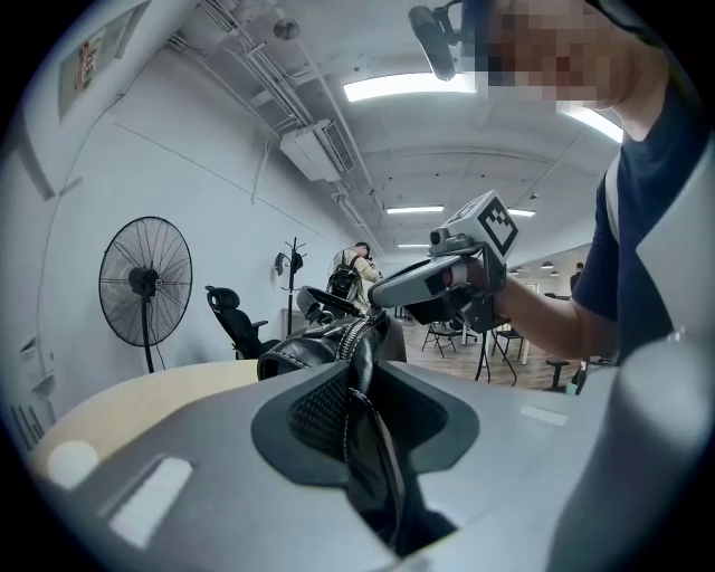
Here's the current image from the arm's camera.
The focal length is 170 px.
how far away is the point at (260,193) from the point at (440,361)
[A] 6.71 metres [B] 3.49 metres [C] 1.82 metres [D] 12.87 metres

[B]

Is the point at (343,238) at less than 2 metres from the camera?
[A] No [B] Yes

[A]

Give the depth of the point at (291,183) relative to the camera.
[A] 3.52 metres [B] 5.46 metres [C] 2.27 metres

[C]

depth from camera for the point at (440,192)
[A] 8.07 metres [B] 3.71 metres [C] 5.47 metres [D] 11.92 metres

[B]

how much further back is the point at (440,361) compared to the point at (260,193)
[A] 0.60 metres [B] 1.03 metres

[A]

